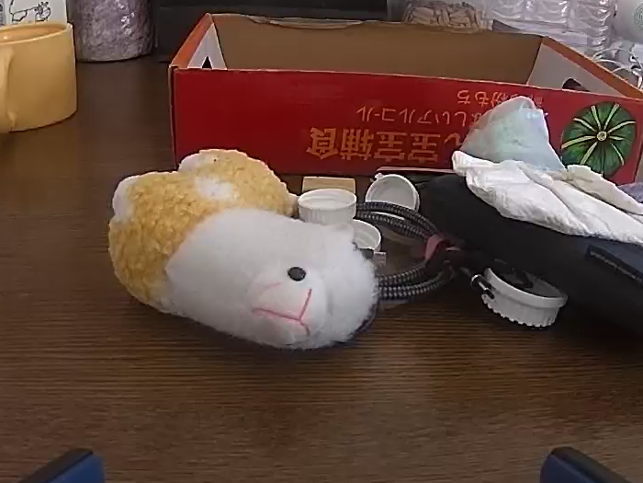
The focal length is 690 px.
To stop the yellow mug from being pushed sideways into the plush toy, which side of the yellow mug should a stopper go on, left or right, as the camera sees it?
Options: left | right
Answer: right
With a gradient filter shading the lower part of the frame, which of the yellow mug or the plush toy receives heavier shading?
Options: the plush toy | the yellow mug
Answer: the plush toy
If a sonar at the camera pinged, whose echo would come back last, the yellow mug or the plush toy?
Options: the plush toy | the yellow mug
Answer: the yellow mug
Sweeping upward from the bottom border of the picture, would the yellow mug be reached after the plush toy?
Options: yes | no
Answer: yes
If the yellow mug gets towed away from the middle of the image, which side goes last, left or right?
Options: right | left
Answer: right
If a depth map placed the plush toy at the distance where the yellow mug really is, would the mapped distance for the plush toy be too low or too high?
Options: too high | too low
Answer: too high
